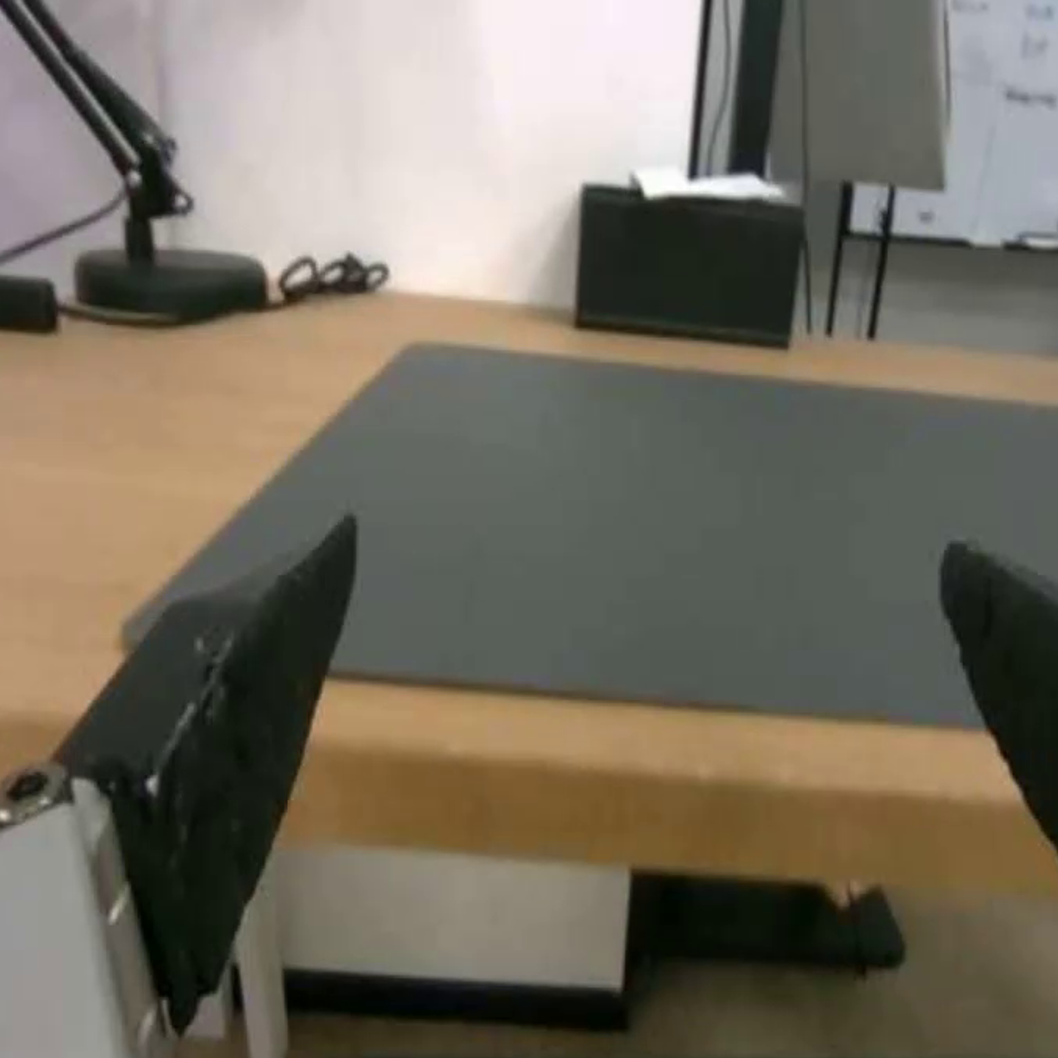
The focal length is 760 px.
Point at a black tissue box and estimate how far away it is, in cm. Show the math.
Location: (668, 268)
Endpoints: (581, 255), (795, 276)
Apparent size = √((795 - 581)² + (276 - 255)²) = 215 px
True size ≈ 19.0 cm
Depth = focal length × true size / apparent size = 760 × 19.0 / 215 = 67.2 cm
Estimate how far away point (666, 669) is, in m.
0.21
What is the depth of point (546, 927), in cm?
101.7
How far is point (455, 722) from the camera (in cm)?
19.1
